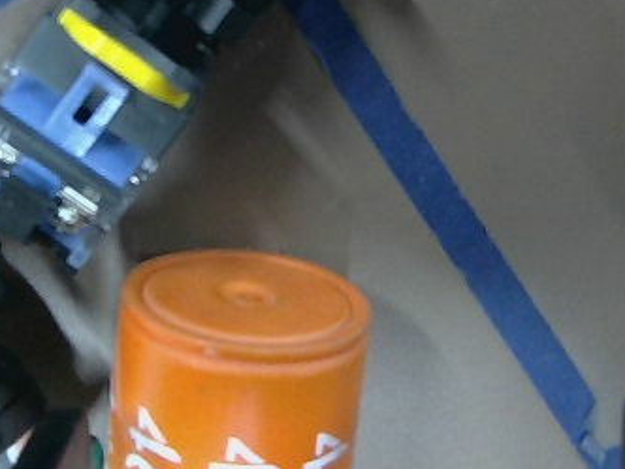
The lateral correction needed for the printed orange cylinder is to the left.
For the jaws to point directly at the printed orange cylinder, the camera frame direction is up.
